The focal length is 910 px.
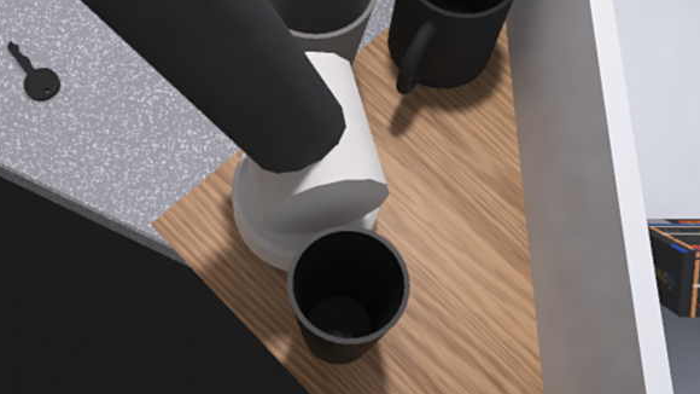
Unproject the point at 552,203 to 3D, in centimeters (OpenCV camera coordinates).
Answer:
(12.8, 0.4, 58.6)

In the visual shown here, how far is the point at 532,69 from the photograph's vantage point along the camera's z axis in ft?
2.074

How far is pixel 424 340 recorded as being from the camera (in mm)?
610

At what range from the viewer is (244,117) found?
1.413 feet

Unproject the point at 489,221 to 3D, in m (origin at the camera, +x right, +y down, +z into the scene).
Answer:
(0.098, 0.017, 0.646)

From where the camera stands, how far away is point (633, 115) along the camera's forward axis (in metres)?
0.683

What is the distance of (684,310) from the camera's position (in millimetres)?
538

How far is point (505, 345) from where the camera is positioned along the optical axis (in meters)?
0.613

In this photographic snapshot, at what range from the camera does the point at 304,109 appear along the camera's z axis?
0.457 meters

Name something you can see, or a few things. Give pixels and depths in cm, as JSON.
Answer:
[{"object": "cup", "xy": [346, 291], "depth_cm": 60.6}, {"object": "key", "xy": [36, 77], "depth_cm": 66.1}]

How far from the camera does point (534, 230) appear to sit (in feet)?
2.057
